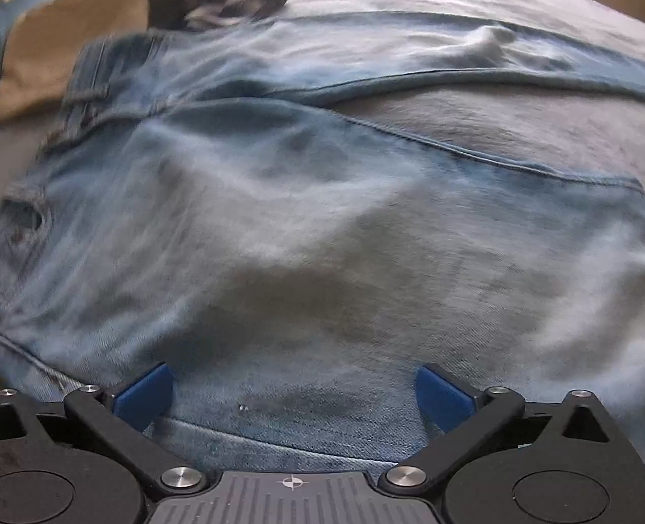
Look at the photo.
From the camera's viewpoint, the closer of the surface at 98,46 and the surface at 209,430 is the surface at 209,430.
From where the picture was taken, the surface at 404,408 is about 5.3 in away.
When the surface at 190,389 and the surface at 474,143 are compared by camera distance, the farther is the surface at 474,143.
